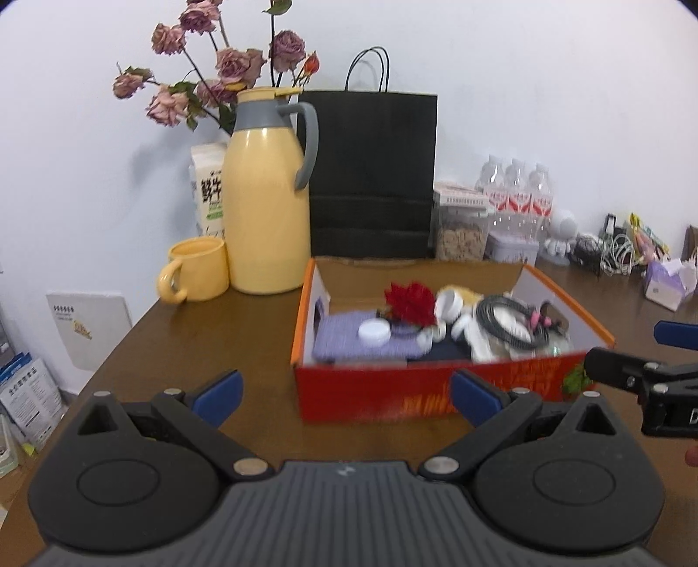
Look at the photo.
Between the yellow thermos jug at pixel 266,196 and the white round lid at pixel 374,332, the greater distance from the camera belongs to the yellow thermos jug.
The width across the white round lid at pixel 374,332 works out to 3.2 centimetres.
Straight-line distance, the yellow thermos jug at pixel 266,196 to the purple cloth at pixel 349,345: 26.1 centimetres.
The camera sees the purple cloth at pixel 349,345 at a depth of 30.4 centimetres.
